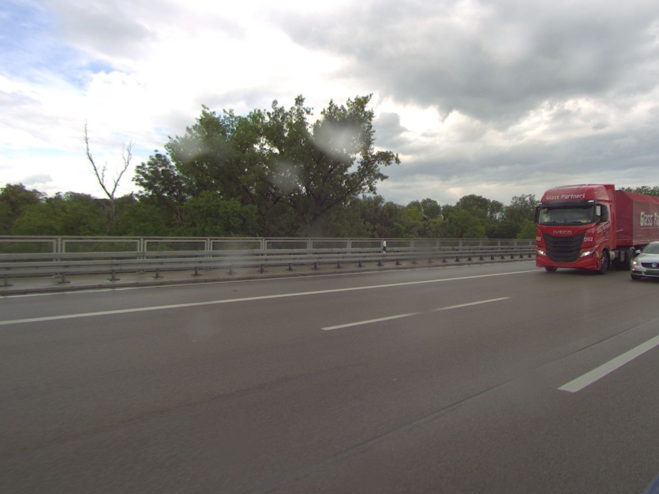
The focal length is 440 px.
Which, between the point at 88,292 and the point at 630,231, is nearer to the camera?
the point at 88,292

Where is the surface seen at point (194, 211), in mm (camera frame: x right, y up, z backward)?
(-8750, 2206, -28528)

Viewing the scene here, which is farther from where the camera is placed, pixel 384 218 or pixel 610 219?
pixel 384 218

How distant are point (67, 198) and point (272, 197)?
50.5 ft

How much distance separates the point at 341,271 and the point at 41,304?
37.0 feet

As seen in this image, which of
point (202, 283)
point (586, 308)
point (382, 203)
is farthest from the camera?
point (382, 203)

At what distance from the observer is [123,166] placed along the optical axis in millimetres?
42001

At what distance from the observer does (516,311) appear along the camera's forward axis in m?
8.84

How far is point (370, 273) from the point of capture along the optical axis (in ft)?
59.2

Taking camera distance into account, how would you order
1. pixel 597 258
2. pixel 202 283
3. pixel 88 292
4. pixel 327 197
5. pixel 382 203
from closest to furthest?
pixel 88 292
pixel 202 283
pixel 597 258
pixel 327 197
pixel 382 203

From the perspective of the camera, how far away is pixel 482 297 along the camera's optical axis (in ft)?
36.5

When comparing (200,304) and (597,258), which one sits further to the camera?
(597,258)

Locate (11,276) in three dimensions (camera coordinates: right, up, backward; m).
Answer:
(-9.18, -0.82, -12.84)

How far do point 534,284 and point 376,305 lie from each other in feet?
23.6

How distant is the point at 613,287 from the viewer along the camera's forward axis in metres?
13.4

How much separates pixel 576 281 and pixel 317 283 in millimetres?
9114

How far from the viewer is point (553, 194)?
1943 centimetres

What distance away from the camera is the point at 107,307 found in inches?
362

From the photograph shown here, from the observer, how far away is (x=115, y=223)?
38.1 metres

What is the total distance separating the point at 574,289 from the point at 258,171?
74.6ft

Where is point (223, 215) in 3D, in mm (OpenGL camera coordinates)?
(-6856, 1978, -28458)

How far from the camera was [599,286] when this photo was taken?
1343 centimetres

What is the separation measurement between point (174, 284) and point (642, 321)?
11.6 meters
